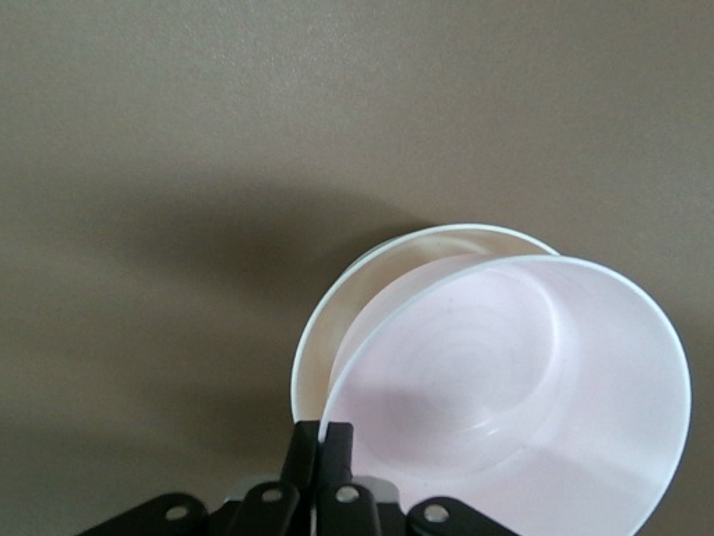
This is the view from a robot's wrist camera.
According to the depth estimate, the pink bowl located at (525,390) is 21.3 cm from the camera.
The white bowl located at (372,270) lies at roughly 22.1 cm from the camera.
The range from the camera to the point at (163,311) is 21.9 cm.
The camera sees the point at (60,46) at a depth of 18.6 cm.
